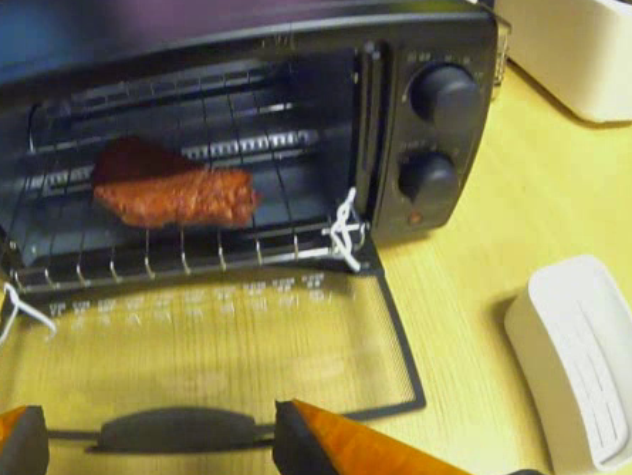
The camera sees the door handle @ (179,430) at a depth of 240 mm.
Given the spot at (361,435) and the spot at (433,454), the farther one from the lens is the spot at (433,454).
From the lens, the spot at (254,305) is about 296 mm away.
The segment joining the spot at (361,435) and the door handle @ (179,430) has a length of 158 mm.
